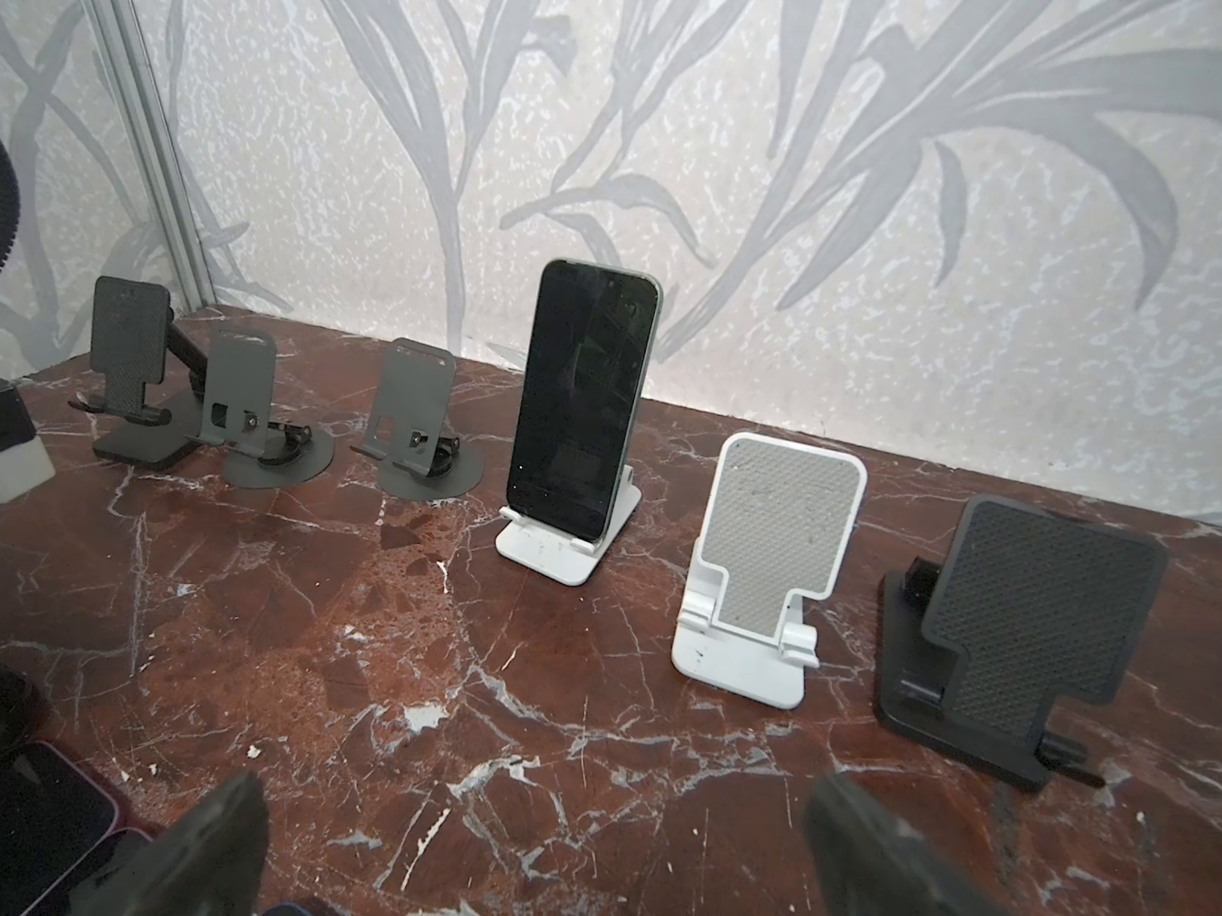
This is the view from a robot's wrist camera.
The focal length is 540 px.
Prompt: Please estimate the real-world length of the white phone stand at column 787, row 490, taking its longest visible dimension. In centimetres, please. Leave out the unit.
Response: 12.2

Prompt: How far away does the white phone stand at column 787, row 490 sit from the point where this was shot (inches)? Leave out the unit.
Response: 10.5

